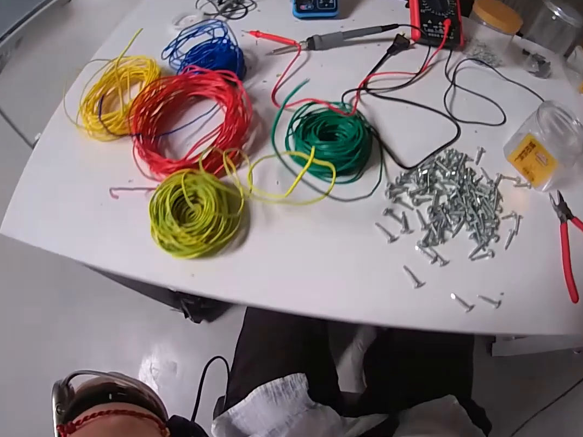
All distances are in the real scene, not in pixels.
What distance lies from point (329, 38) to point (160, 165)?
29.6cm

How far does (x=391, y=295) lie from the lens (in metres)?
0.306

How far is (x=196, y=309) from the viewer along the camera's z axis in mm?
901

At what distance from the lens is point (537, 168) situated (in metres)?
0.333

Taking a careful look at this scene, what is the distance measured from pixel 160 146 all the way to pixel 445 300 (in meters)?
0.374

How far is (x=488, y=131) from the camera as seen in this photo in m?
0.385

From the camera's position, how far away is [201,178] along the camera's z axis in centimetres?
32.7

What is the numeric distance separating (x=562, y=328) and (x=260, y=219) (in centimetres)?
37.0

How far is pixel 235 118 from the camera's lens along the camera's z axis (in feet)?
1.186

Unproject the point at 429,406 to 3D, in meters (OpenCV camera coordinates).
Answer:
(0.195, 0.280, 0.405)

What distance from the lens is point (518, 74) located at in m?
0.438

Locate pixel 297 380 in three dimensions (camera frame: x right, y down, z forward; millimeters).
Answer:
(3, 240, 454)

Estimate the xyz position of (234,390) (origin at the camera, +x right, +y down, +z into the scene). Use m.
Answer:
(-0.095, 0.260, 0.458)

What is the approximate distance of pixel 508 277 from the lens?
12.09 inches

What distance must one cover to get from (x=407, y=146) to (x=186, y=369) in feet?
2.991

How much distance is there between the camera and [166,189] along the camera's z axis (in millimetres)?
319
